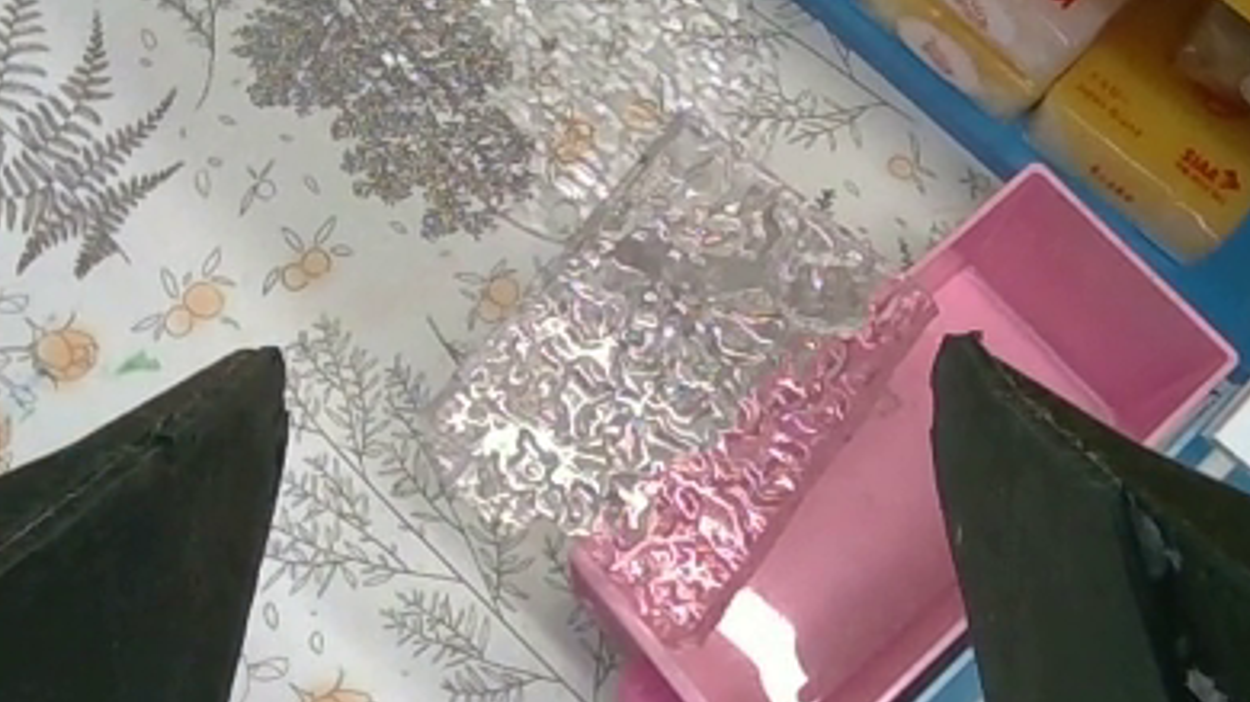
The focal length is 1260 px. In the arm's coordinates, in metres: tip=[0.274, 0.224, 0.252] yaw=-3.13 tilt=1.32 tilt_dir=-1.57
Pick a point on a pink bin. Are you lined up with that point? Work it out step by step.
Pink bin: pixel (850, 610)
Going straight down, the gripper lands at: (591, 592)
Offset right in the image: about 0.076 m
Offset up in the image: about 0.006 m
Image right, in the arm's axes = (cos(yaw), sin(yaw)) = (cos(-3.13), sin(-3.13)) = (-1.000, -0.012)
Image up, in the arm's axes = (-sin(yaw), cos(yaw)) = (0.012, -1.000)
Move = offset right * image right + offset up * image up = 0.076 * (-1.000, -0.012) + 0.006 * (0.012, -1.000) = (-0.076, -0.007) m
New position = tip + move = (0.274, 0.224) + (-0.076, -0.007) = (0.198, 0.217) m
Length of the move = sqrt((-0.076)^2 + (-0.007)^2) = 0.076 m
Lined up (within 0.02 m)? 0.076 >= 0.02, so no
